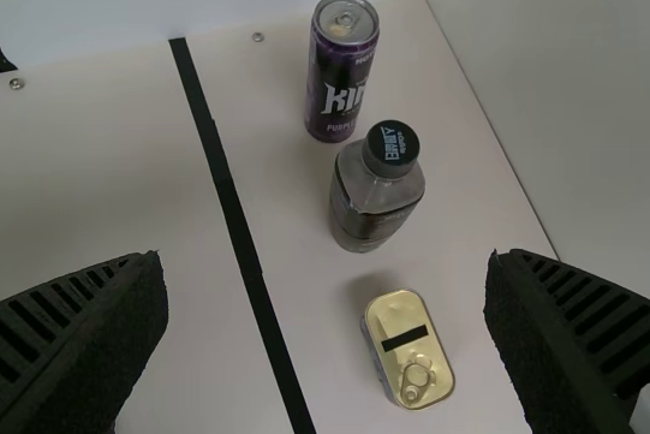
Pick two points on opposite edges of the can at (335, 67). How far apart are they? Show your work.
Physical span ≈ 5.3 cm
Opposite edges: (309, 66), (369, 70)
Span in pixels = √((369 - 309)² + (70 - 66)²) = 60 px
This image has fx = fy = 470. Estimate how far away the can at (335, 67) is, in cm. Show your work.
Depth = focal length · physical span / span in pixels = 470 · 5.3 / 60 = 41.5 cm
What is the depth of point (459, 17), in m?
0.55
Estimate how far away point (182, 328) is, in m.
0.43
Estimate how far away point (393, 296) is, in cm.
42.0
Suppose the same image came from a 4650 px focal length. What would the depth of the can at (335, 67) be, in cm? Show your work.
Depth = focal length · physical span / span in pixels = 4650 · 5.3 / 60 = 410.8 cm
